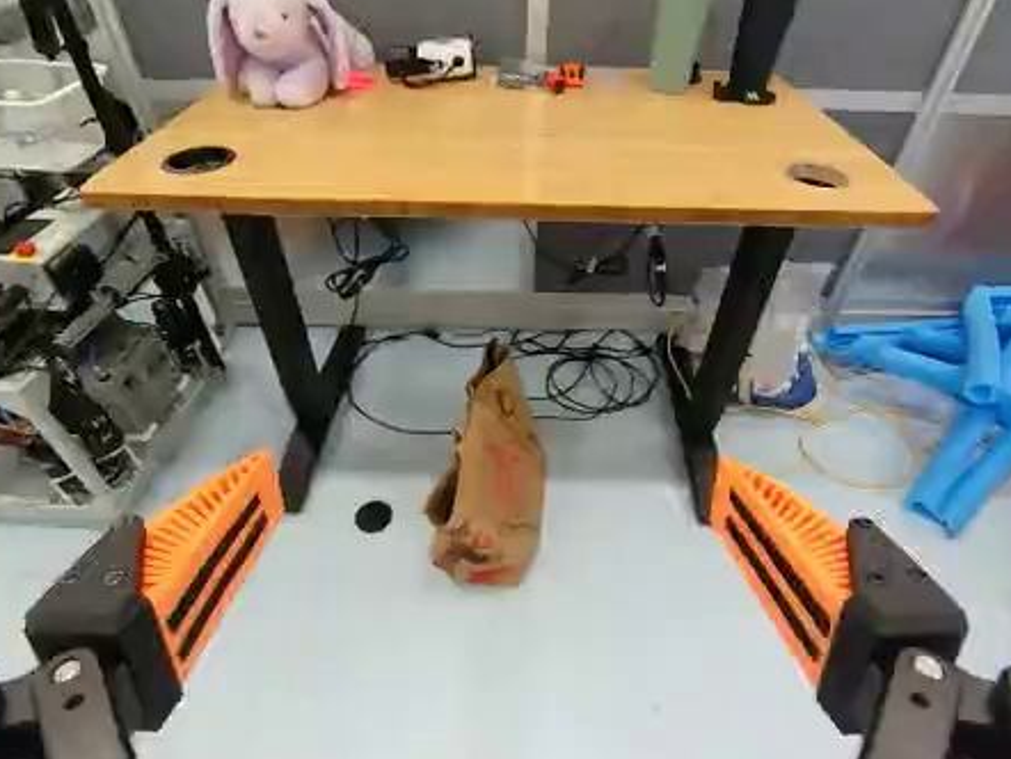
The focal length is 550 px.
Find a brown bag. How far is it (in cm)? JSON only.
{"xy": [486, 508], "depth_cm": 88.0}
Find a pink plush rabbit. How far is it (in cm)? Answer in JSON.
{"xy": [282, 42], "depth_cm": 84.4}
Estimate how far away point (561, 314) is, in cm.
156.7
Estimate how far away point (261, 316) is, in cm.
101.2
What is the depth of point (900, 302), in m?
1.528
